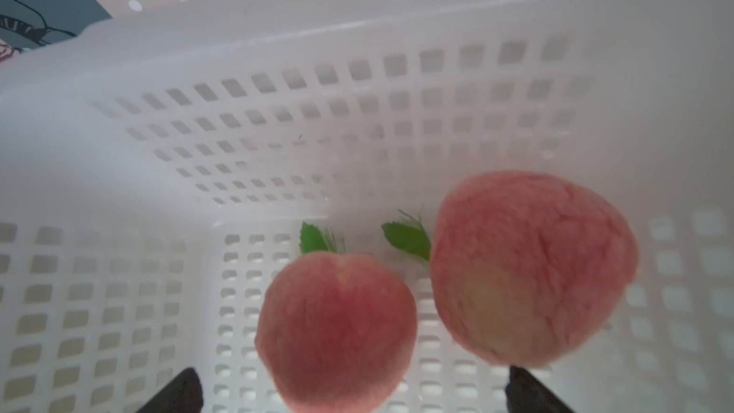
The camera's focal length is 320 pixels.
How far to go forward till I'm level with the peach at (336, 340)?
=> About 0.9 cm.
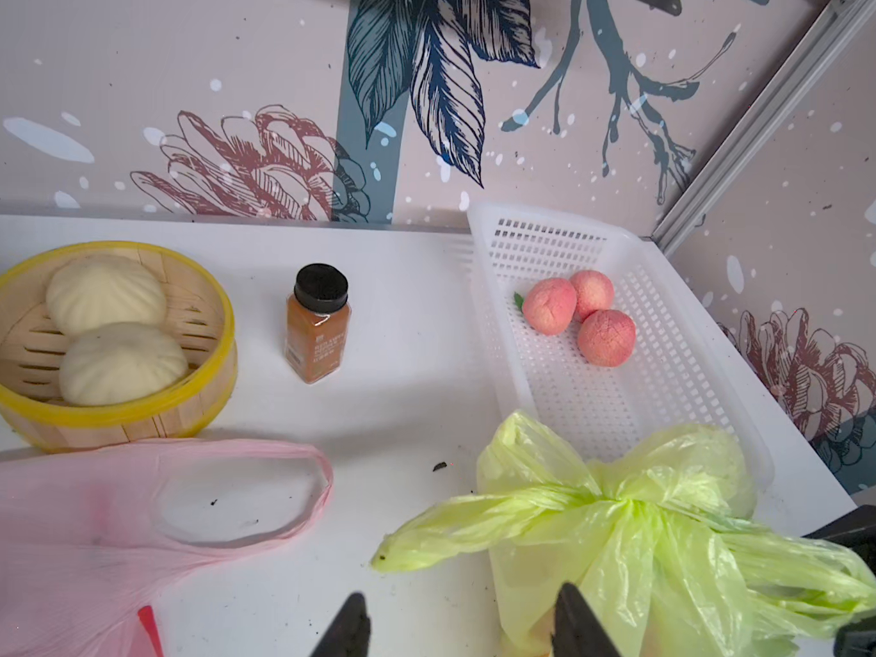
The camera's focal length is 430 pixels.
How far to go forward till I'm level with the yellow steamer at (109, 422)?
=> About 18.0 cm.
